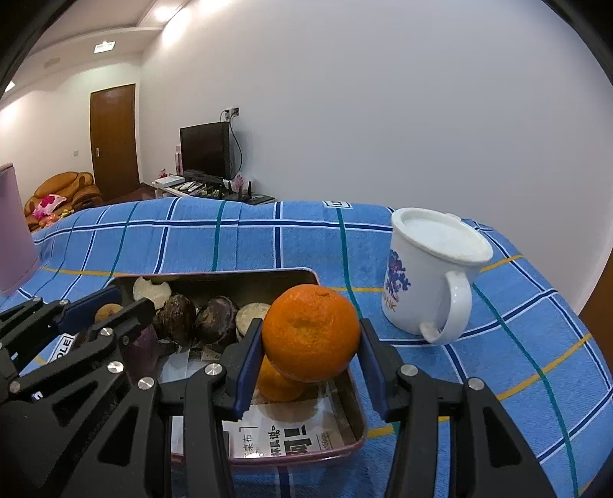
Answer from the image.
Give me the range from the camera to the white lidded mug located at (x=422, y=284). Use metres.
Maybe 0.172 m.
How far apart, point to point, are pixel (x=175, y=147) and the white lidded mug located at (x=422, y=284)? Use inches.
Around 115.7 in, point to point.
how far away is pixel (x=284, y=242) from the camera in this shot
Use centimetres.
27.2 cm, roughly.
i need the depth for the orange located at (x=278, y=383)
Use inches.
About 5.2 in.
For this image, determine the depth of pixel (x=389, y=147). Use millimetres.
That's 985 mm.
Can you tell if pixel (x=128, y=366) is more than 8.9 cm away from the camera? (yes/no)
yes
